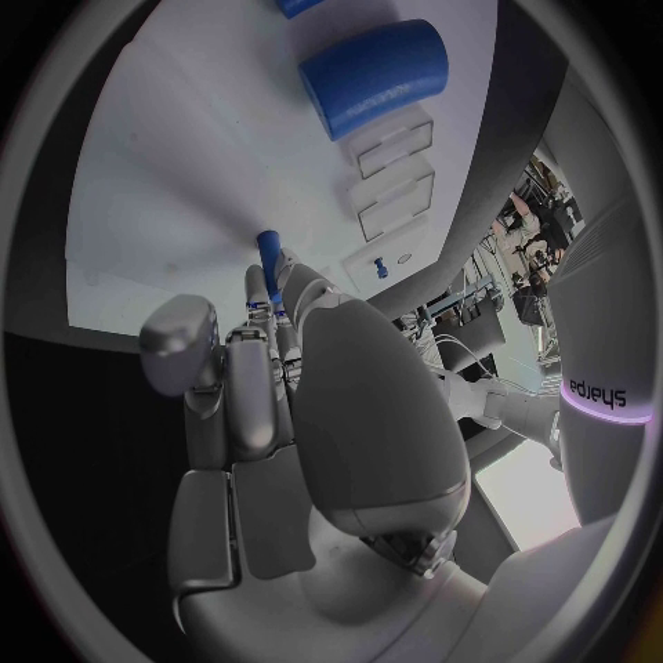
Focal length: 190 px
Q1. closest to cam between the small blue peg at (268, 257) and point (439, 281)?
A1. That would be the small blue peg at (268, 257).

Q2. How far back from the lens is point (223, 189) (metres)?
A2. Somewhere near 0.088 meters.

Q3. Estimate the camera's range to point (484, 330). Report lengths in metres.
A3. Estimated at 1.151 meters.

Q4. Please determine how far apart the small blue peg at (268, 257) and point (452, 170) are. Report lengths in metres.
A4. Around 0.183 meters, point to point.

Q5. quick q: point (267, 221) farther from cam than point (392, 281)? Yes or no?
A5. No.

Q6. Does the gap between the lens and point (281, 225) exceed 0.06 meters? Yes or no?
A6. Yes.

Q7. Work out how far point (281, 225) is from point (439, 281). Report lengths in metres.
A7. About 0.491 meters apart.

